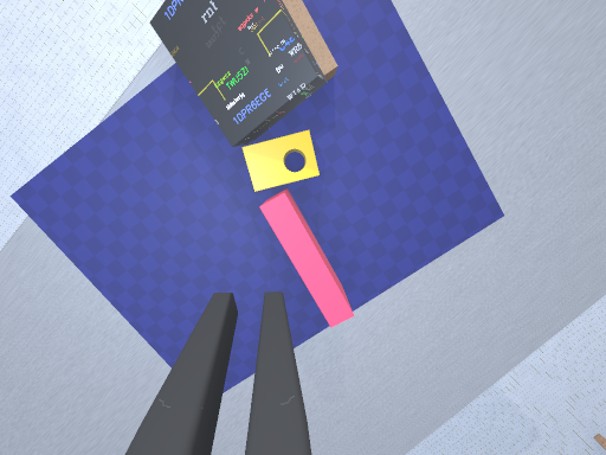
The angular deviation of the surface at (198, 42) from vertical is 69°.
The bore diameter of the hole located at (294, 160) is 2.1 cm.
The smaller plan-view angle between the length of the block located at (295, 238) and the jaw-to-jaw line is 62°.
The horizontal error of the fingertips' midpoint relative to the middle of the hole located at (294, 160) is 7.0 cm.
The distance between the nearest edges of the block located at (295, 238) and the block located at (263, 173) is 0.6 cm.
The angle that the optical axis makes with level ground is 78°.
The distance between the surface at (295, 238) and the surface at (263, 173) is 6.9 cm.
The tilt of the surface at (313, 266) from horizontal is 0°.
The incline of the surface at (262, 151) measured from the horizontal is 0°.
